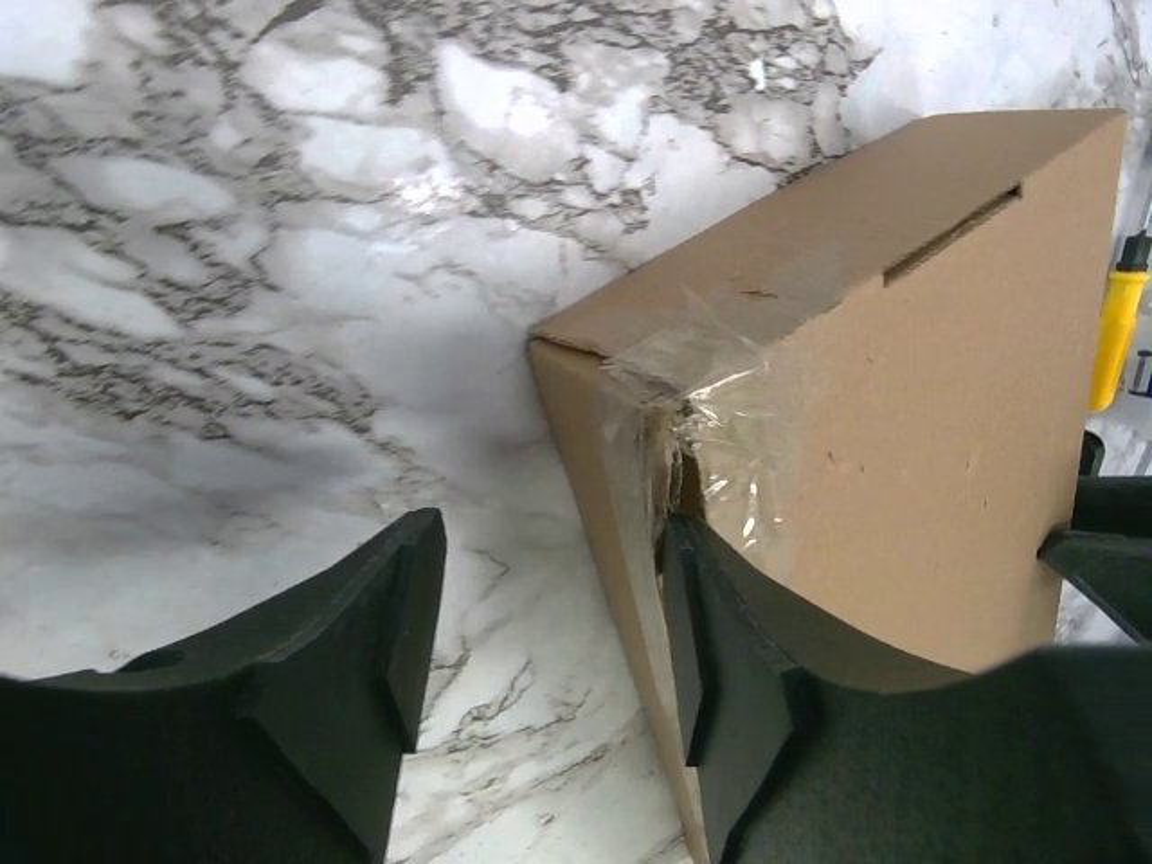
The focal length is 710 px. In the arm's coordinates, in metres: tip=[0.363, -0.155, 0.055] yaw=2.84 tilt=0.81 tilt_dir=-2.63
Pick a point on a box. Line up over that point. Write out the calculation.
Box: pixel (846, 377)
Where the gripper would land: (459, 472)
Error right in the image ≈ 0.068 m
Error up in the image ≈ 0.027 m
Image right, in the arm's axes = (cos(yaw), sin(yaw)) = (cos(2.84), sin(2.84)) = (-0.955, 0.297)
Image up, in the arm's axes = (-sin(yaw), cos(yaw)) = (-0.297, -0.955)
Move = error right × image right + error up × image up = 0.068 × (-0.955, 0.297) + 0.027 × (-0.297, -0.955) = (-0.073, -0.006) m
Target = tip + move = (0.363, -0.155) + (-0.073, -0.006) = (0.290, -0.161) m
Distance to move = √((-0.073)² + (-0.006)²) = 0.073 m
Lined up to begin with (within 0.02 m)? 0.073 ≥ 0.02, so no
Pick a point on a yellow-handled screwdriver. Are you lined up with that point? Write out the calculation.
Yellow-handled screwdriver: pixel (1113, 351)
Where the gripper would land: (459, 472)
Error right in the image ≈ 0.399 m
Error up in the image ≈ -0.011 m, ignoring height (the point only appears above the landing spot because of the viewpoint)
Image right, in the arm's axes = (cos(yaw), sin(yaw)) = (cos(2.84), sin(2.84)) = (-0.955, 0.297)
Image up, in the arm's axes = (-sin(yaw), cos(yaw)) = (-0.297, -0.955)
Move = error right × image right + error up × image up = 0.399 × (-0.955, 0.297) + (-0.011) × (-0.297, -0.955) = (-0.378, 0.129) m
Target = tip + move = (0.363, -0.155) + (-0.378, 0.129) = (-0.015, -0.026) m
Distance to move = √((-0.378)² + 0.129²) = 0.399 m
Lined up (within 0.02 m)? 0.399 ≥ 0.02, so no
